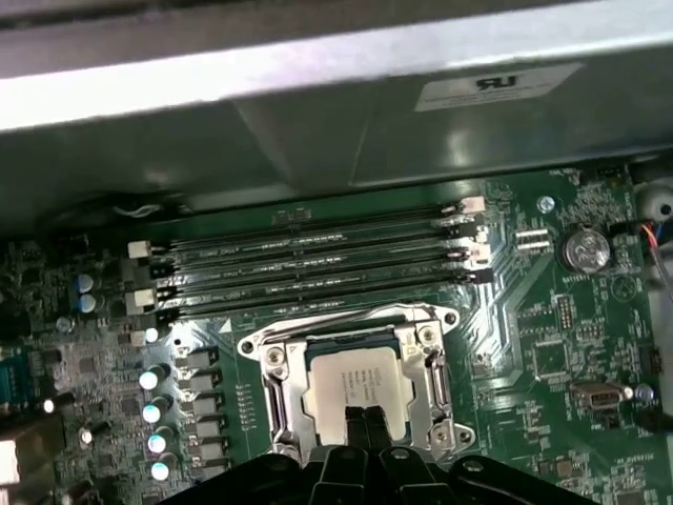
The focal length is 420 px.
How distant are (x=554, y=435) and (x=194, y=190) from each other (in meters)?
0.197

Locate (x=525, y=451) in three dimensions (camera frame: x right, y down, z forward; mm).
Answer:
(89, 92, 194)

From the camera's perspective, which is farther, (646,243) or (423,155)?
(646,243)

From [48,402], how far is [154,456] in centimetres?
5.1

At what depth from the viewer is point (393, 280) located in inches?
7.50

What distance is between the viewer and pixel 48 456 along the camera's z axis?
0.180 m

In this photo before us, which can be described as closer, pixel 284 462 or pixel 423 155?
pixel 284 462

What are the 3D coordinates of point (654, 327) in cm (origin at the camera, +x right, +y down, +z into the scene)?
(16.1, 3.6, 20.8)

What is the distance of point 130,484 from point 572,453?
0.681ft

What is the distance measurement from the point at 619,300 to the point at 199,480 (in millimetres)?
215

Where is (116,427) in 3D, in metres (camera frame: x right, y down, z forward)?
(-0.102, 0.079, 0.190)

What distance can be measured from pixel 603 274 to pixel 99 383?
0.792ft

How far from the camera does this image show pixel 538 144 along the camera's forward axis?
0.150 metres

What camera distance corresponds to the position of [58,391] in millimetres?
190

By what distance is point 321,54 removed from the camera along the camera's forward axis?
44 mm

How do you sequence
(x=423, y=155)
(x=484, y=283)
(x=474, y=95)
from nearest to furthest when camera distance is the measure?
(x=474, y=95) < (x=423, y=155) < (x=484, y=283)

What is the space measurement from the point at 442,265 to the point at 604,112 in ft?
0.299

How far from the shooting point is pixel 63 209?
15.0cm

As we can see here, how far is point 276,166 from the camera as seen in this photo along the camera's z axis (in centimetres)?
13.7

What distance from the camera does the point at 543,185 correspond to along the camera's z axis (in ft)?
0.638

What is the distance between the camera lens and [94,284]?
0.608 ft

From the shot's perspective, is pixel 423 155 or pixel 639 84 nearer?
pixel 639 84

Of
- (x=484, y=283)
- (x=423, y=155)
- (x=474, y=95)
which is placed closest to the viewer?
(x=474, y=95)
